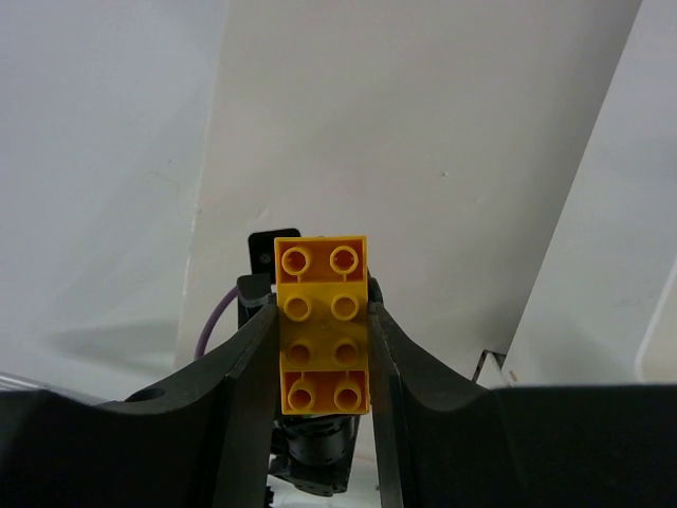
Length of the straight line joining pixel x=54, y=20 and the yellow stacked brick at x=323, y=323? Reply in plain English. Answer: ~0.810 m
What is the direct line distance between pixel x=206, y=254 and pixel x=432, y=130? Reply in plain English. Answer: Around 0.422 m, point to point.
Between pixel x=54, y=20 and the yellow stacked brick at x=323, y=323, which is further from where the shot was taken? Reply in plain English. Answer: Probably pixel x=54, y=20.
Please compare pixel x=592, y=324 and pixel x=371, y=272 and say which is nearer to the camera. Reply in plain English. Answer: Pixel x=592, y=324 is nearer the lens.
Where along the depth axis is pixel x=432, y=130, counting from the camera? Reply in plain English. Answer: Maybe 0.635 m.
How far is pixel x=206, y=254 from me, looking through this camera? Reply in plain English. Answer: The camera is 0.716 m from pixel x=206, y=254.
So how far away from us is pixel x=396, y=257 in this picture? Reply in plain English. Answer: I'd say 0.697 m.
